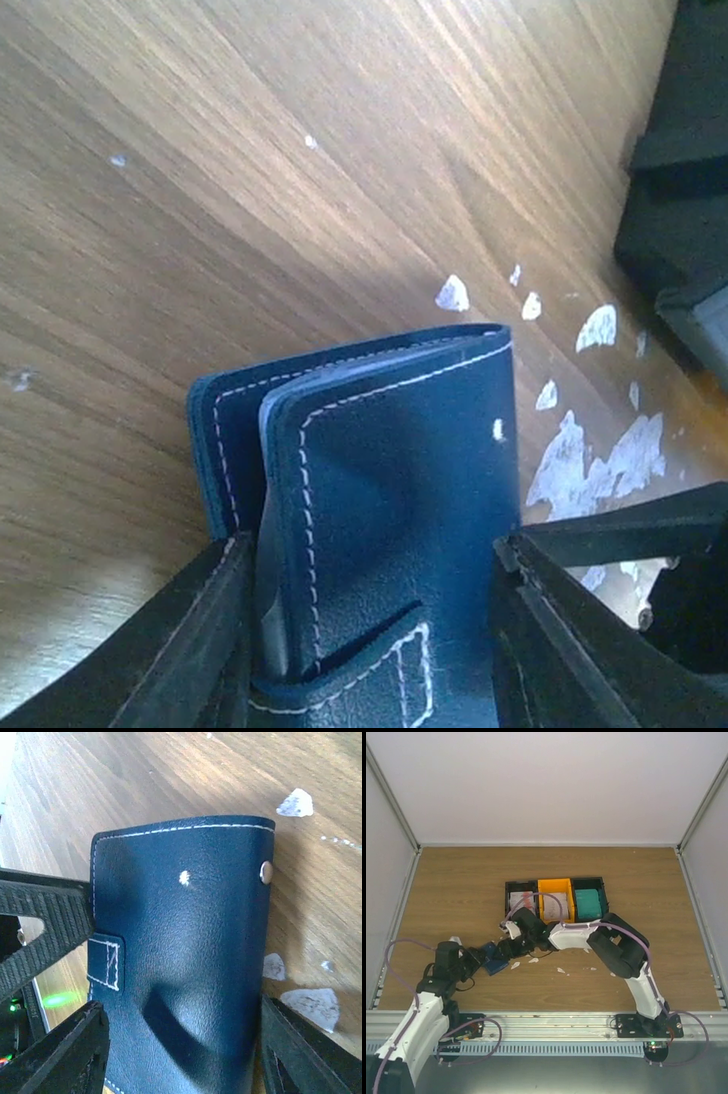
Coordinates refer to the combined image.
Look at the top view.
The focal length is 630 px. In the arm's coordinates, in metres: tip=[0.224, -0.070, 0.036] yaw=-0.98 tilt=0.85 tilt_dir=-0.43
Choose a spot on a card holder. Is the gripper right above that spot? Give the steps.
Card holder: at (386, 488)
Going straight down, the gripper lands at: (368, 573)
Error right in the image ≈ 0.005 m
Error up in the image ≈ 0.012 m
Image right, in the arm's axes = (cos(yaw), sin(yaw)) = (cos(-0.98), sin(-0.98)) = (0.557, -0.830)
Image up, in the arm's axes = (-sin(yaw), cos(yaw)) = (0.830, 0.557)
Move = error right * image right + error up * image up = 0.005 * (0.557, -0.830) + 0.012 * (0.830, 0.557) = (0.013, 0.003) m
Goal = tip + move = (0.224, -0.070) + (0.013, 0.003) = (0.237, -0.067) m
Distance to move = sqrt(0.013^2 + 0.003^2) = 0.013 m
Lined up (within 0.02 m)? 0.013 < 0.02, so yes
